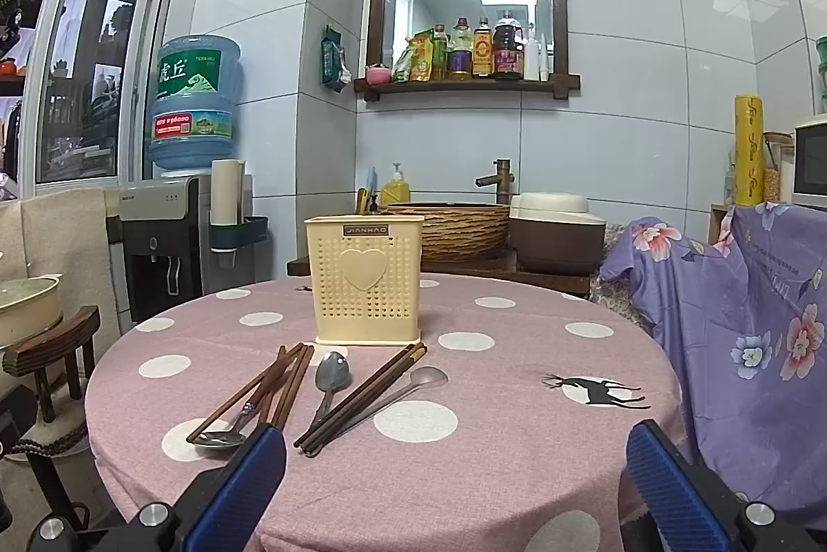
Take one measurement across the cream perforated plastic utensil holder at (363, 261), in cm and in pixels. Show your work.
Real size ~ 13.0 cm
Opposite edges: (311, 279), (418, 280)
Apparent size = sqrt((418 - 311)**2 + (280 - 279)**2) = 107 px
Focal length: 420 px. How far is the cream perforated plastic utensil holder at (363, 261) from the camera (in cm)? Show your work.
Depth = focal length * real size / apparent size = 420 * 13.0 / 107 = 51.0 cm
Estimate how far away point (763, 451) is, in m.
0.635
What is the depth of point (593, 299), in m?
0.956
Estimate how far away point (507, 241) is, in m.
1.238
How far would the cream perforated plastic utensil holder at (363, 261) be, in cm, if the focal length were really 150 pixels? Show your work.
Depth = focal length * real size / apparent size = 150 * 13.0 / 107 = 18.2 cm
